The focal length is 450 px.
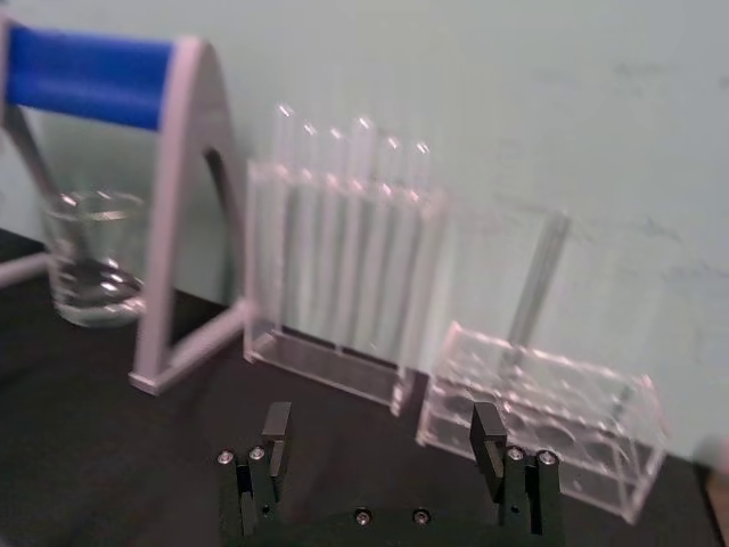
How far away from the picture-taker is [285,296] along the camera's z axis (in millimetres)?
477

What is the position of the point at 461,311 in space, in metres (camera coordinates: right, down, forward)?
(0.091, 0.034, 0.407)

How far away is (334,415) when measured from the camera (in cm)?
36.8

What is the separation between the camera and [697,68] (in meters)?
0.286

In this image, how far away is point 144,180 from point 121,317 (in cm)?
16.4

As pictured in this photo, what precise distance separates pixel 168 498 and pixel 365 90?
336 millimetres

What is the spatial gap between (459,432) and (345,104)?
0.292m

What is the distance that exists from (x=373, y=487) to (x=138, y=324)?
0.989ft

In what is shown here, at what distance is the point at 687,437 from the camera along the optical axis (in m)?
0.362

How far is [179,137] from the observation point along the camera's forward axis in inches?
13.00

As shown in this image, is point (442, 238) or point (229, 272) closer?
point (442, 238)

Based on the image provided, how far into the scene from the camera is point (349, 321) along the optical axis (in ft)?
1.500

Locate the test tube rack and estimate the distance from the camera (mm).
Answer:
(343, 275), 437 mm

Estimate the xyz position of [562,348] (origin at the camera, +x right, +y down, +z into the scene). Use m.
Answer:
(0.171, 0.063, 0.380)

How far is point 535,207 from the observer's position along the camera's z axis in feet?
1.158

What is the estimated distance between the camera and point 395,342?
44.3cm

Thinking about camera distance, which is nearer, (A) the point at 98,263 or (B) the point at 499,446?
(B) the point at 499,446
